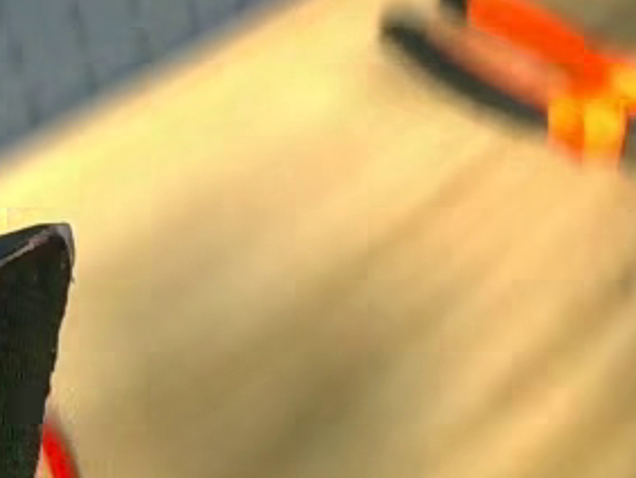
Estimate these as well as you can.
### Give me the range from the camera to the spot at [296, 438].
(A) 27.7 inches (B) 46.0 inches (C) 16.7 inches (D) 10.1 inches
(D) 10.1 inches

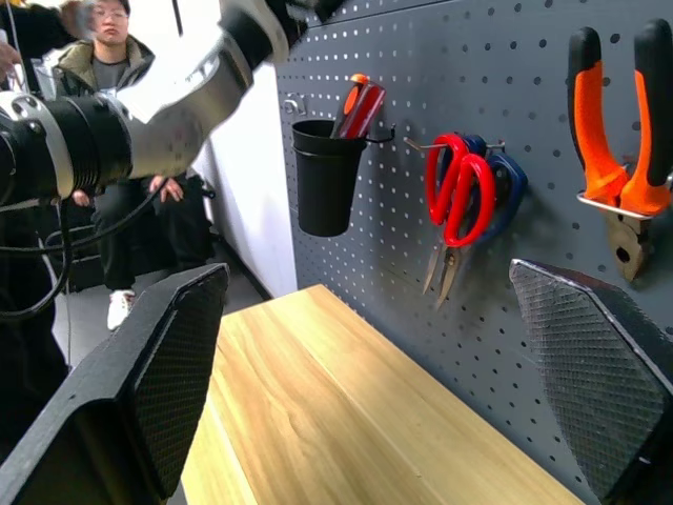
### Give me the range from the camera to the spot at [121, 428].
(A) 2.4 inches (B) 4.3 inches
(A) 2.4 inches

